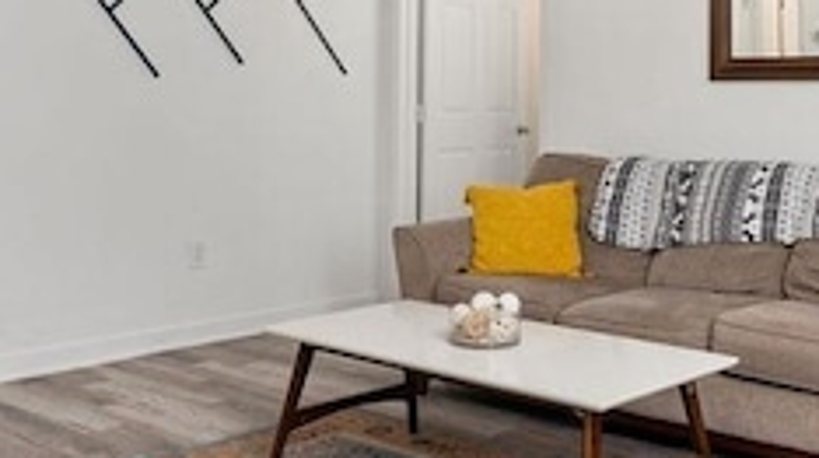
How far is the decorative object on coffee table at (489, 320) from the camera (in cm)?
332.4
